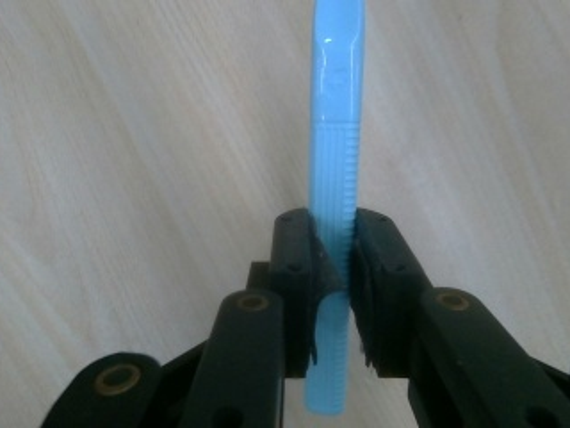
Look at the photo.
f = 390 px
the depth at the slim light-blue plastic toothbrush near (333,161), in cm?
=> 7.8 centimetres
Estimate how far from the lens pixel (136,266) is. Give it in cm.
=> 14.5 centimetres
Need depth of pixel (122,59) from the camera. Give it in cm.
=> 14.3 centimetres
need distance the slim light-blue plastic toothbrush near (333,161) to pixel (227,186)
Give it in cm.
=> 7.3 centimetres
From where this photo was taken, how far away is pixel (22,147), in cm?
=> 14.4 centimetres
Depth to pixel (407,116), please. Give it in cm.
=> 14.2 centimetres
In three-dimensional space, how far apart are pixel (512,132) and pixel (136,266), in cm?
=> 14.8 centimetres
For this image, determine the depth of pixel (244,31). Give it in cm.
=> 14.2 centimetres
